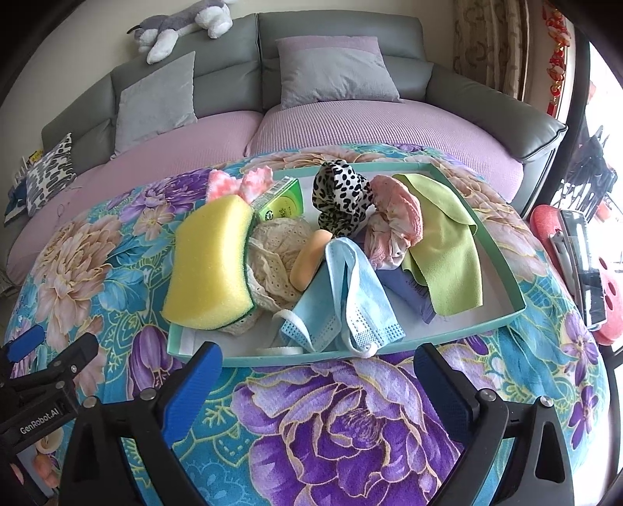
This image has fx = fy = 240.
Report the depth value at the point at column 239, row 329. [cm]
The camera is 18.3cm from the point at column 239, row 329.
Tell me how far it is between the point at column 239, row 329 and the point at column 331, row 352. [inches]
About 3.2in, straight-line.
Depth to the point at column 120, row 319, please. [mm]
It's roughly 201mm from the lens.
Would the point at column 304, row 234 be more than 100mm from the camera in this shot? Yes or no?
Yes.
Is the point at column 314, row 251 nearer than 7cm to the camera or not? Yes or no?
No.
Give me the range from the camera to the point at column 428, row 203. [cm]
Somewhere near 19.7cm.
